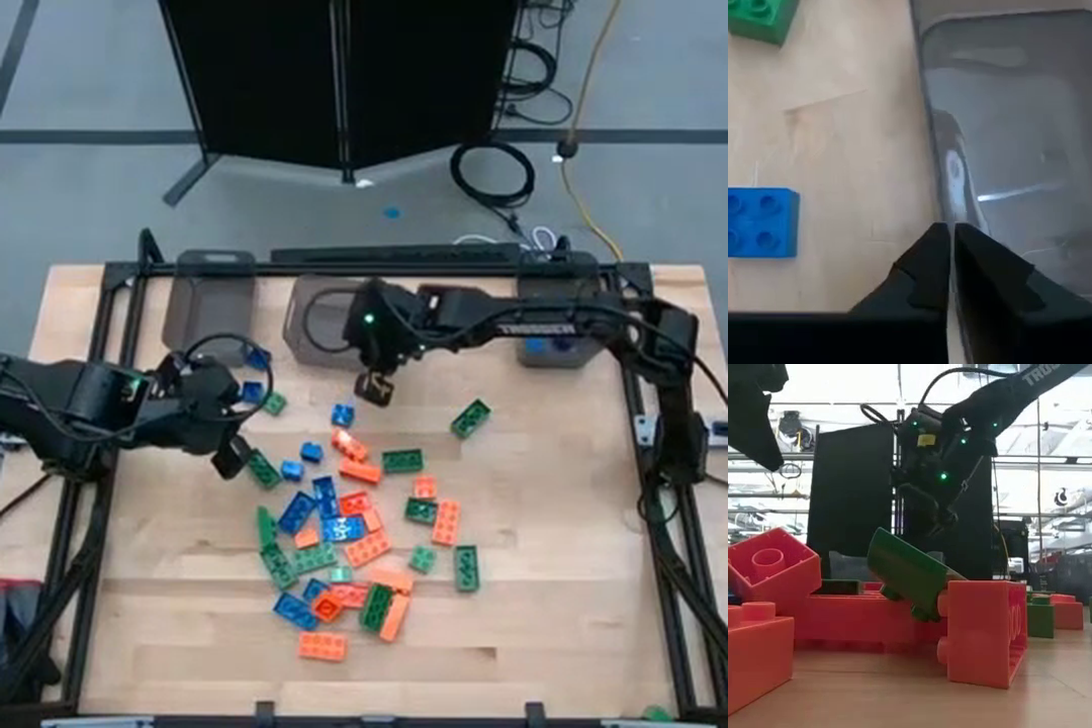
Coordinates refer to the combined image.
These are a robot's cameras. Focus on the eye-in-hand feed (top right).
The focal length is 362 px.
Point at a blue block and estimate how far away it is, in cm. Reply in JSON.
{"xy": [758, 222], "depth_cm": 16.3}
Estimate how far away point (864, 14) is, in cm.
20.9
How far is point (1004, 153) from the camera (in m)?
0.195
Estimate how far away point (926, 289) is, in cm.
6.5
